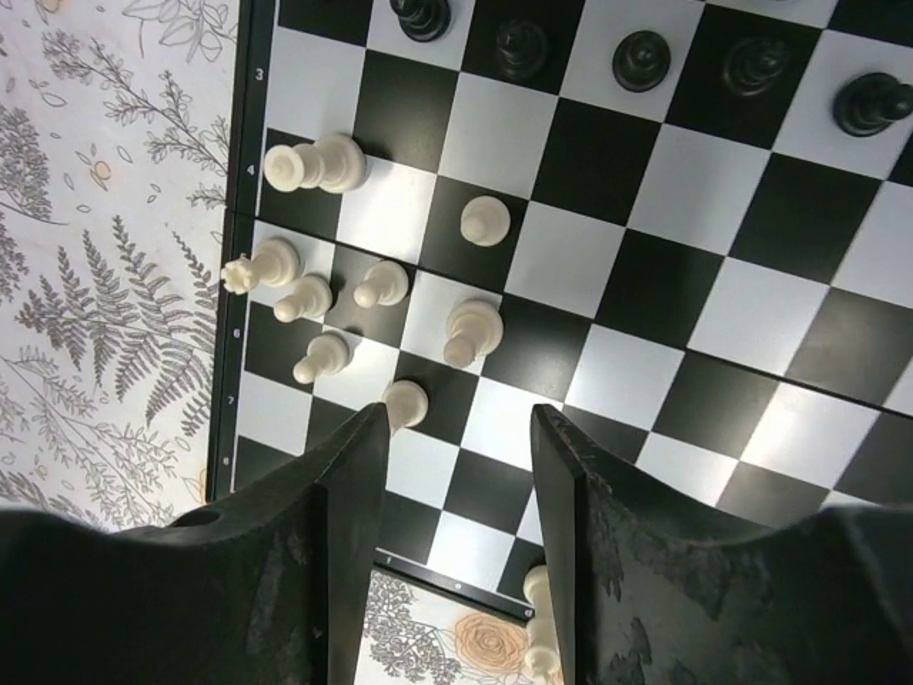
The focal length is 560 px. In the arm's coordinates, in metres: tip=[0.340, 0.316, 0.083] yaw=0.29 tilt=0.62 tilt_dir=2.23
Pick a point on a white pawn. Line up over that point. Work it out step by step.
White pawn: at (407, 404)
Where the gripper would land: (496, 359)
Gap right in the image ≈ -0.031 m
Gap up in the image ≈ -0.017 m
Image right, in the arm's axes = (cos(yaw), sin(yaw)) = (cos(0.29), sin(0.29)) = (0.958, 0.286)
Image up, in the arm's axes = (-sin(yaw), cos(yaw)) = (-0.286, 0.958)
Move = gap right × image right + gap up × image up = -0.031 × (0.958, 0.286) + (-0.017) × (-0.286, 0.958) = (-0.025, -0.025) m
New position = tip + move = (0.340, 0.316) + (-0.025, -0.025) = (0.315, 0.291) m
Distance to move = √((-0.025)² + (-0.025)²) = 0.035 m
Already lined up (within 0.02 m)? 0.035 ≥ 0.02, so no
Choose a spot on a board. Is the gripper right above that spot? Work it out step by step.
Board: at (685, 187)
Where the gripper would land: (496, 359)
Gap right in the image ≈ 0.059 m
Gap up in the image ≈ 0.060 m
Image right, in the arm's axes = (cos(yaw), sin(yaw)) = (cos(0.29), sin(0.29)) = (0.958, 0.286)
Image up, in the arm's axes = (-sin(yaw), cos(yaw)) = (-0.286, 0.958)
Move = gap right × image right + gap up × image up = 0.059 × (0.958, 0.286) + 0.060 × (-0.286, 0.958) = (0.039, 0.074) m
New position = tip + move = (0.340, 0.316) + (0.039, 0.074) = (0.379, 0.390) m
Distance to move = √(0.039² + 0.074²) = 0.084 m
Lined up (within 0.02 m)? 0.084 ≥ 0.02, so no
